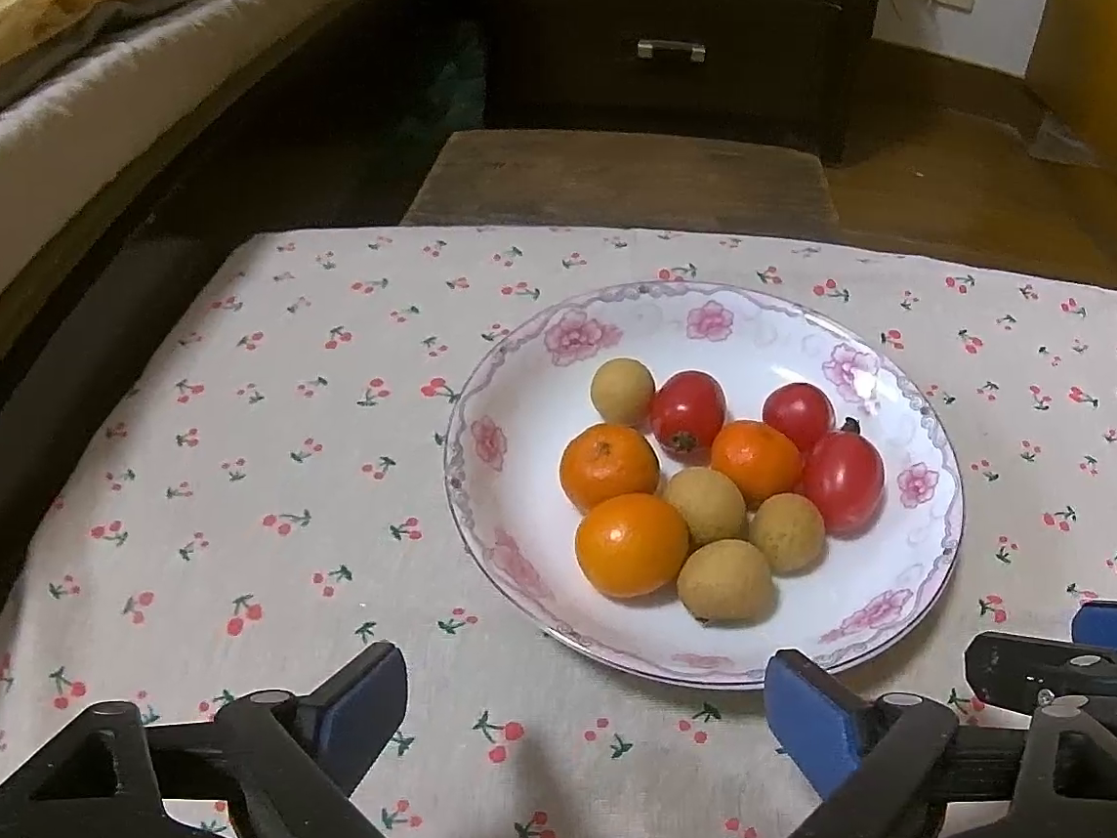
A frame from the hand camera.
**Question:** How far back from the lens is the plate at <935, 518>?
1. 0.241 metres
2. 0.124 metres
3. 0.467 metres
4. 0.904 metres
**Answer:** 1

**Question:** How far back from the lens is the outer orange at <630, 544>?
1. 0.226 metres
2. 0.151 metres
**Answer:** 1

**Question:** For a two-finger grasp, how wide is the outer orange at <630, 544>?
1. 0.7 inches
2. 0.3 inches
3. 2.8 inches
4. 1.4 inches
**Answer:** 4

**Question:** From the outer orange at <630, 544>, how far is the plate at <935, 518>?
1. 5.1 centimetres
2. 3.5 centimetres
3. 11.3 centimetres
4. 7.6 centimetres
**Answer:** 3

